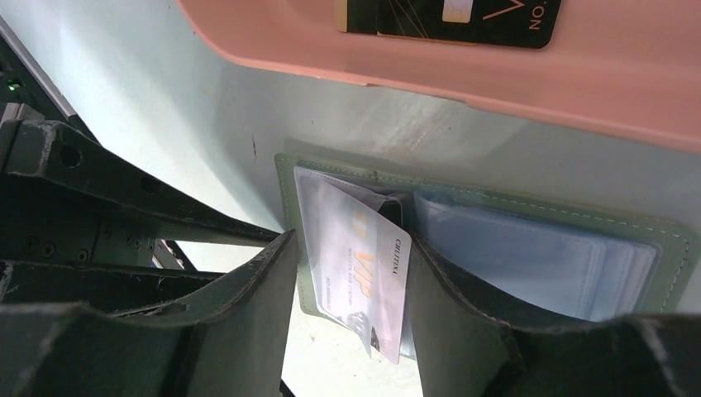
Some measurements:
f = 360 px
Prompt: The pink tray located at x=609, y=83 would fall on which page of a book spread, right or left, if the image is printed mirrored?
Response: left

Prompt: If the photo were mistakenly rotated 180 degrees and then flipped top-to-bottom, which side of centre would the pink tray located at x=609, y=83 be on, left or right?
Response: left

